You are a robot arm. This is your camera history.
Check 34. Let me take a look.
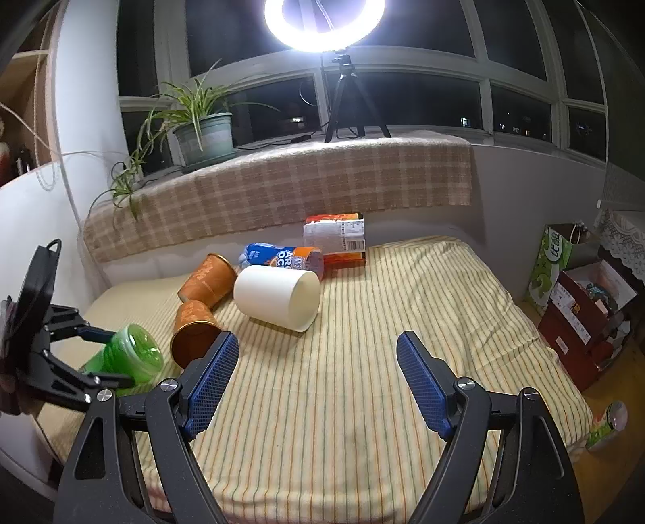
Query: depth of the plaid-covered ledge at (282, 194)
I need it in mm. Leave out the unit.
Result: 422
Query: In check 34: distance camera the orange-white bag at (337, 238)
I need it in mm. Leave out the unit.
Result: 372
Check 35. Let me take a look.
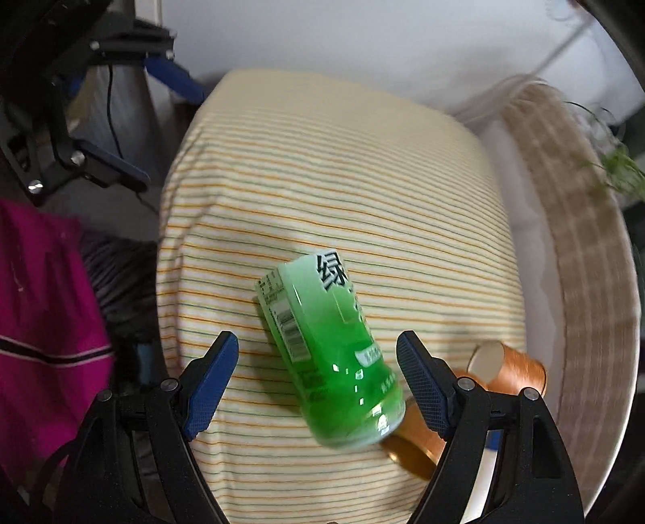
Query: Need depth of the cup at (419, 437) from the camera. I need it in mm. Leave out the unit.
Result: 126
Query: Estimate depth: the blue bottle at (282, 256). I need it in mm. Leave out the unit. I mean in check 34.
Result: 351
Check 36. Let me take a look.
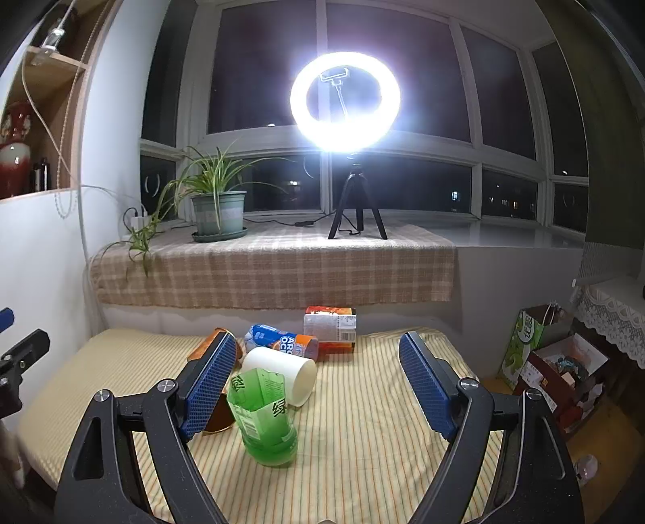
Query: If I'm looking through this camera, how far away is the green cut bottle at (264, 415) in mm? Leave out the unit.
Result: 193
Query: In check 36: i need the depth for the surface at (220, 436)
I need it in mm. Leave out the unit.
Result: 259
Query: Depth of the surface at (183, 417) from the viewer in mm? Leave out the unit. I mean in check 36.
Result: 62
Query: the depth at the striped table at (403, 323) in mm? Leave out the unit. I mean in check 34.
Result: 282
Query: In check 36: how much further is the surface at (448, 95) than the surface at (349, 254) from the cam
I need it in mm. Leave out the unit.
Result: 565
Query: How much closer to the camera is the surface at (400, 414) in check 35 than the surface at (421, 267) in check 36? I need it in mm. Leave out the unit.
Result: 373
